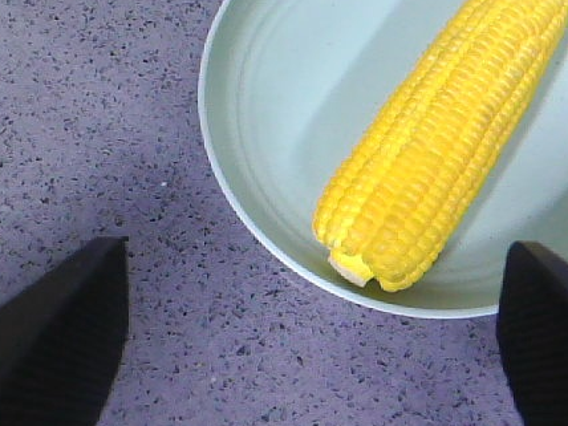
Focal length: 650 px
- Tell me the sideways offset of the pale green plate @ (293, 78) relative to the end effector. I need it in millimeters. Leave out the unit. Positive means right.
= -11
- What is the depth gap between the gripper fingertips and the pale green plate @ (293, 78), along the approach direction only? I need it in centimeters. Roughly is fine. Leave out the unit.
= 19
